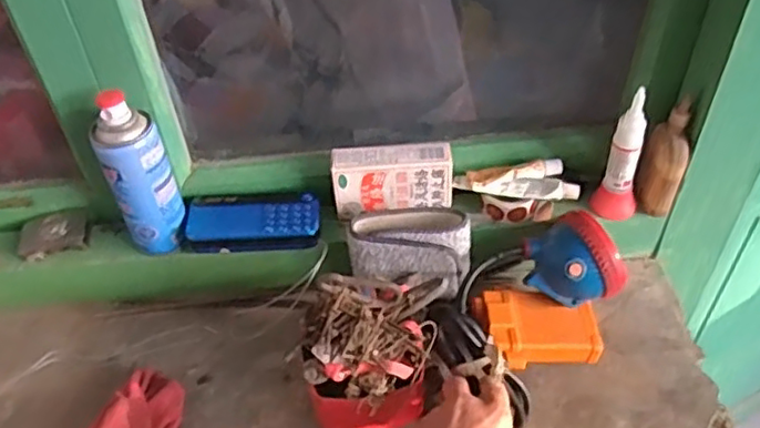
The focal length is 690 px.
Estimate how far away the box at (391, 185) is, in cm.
63.5
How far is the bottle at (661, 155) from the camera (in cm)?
60.4
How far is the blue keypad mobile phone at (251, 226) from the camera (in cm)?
63.3
